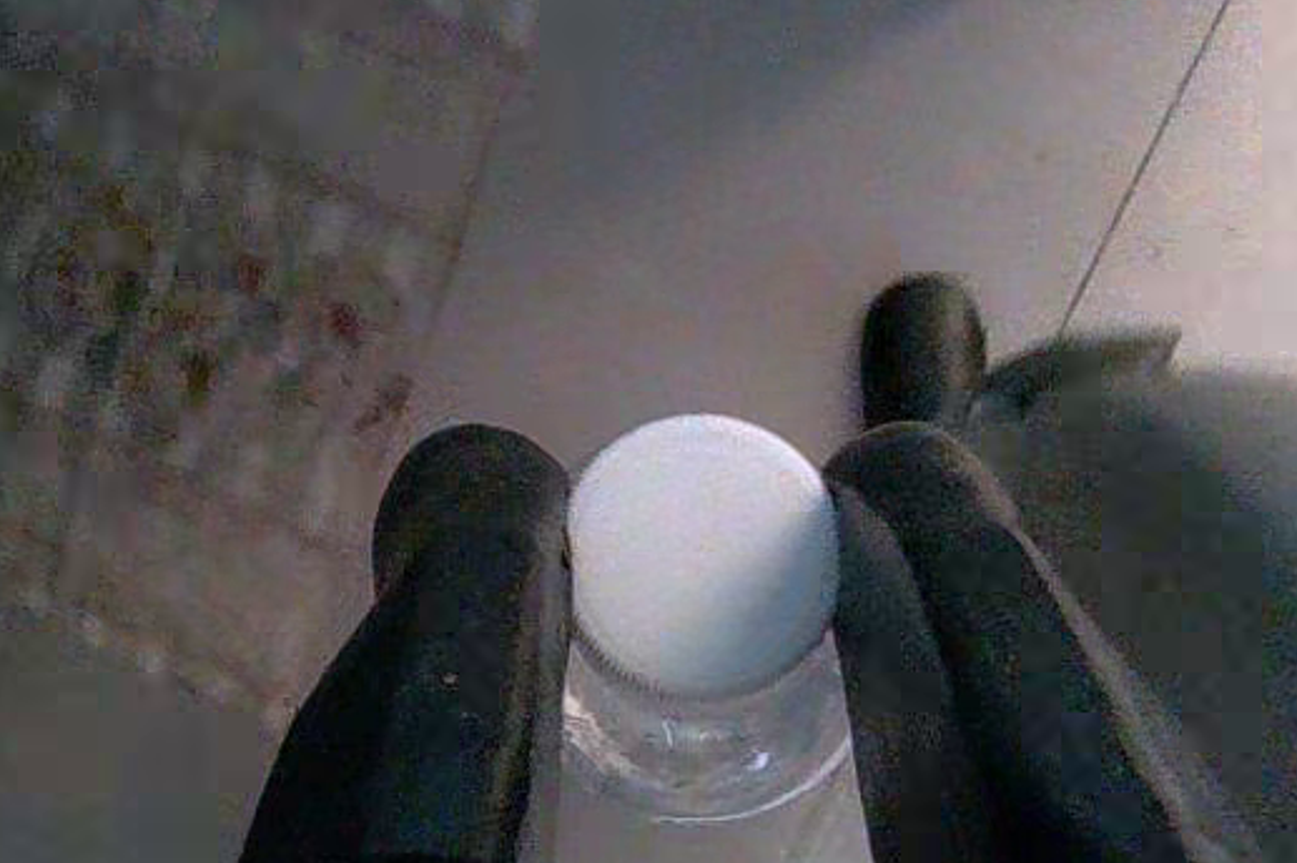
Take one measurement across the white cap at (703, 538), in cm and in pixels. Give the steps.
True size ≈ 2.7 cm
Edge pixels: (703, 415), (703, 696)
Size in the image = 696 − 415 = 281 px
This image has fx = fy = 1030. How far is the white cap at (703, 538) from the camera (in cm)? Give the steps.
Distance = focal length × true size ÷ size in the image = 1030 × 2.7 ÷ 281 = 9.9 cm
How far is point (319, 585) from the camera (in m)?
0.711
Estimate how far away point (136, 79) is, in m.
0.683
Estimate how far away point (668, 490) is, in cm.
9.8
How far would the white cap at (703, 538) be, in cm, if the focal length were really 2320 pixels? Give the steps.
Distance = focal length × true size ÷ size in the image = 2320 × 2.7 ÷ 281 = 22.3 cm
